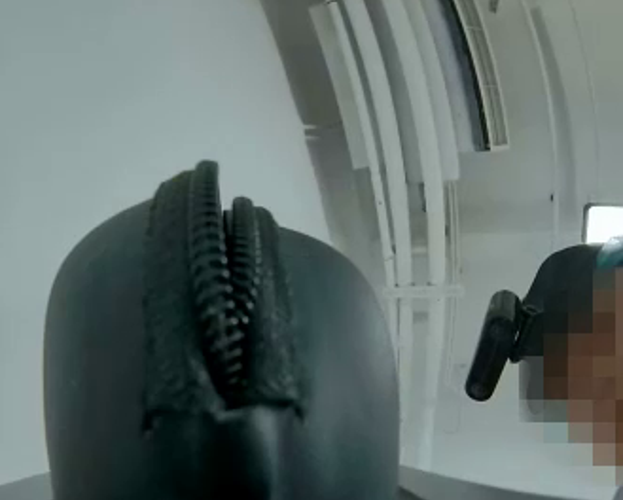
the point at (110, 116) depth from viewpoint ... 19 inches
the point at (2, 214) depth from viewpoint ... 11 inches
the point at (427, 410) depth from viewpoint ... 64 inches
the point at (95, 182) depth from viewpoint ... 17 inches
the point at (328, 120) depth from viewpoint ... 68 inches
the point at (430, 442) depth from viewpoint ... 56 inches
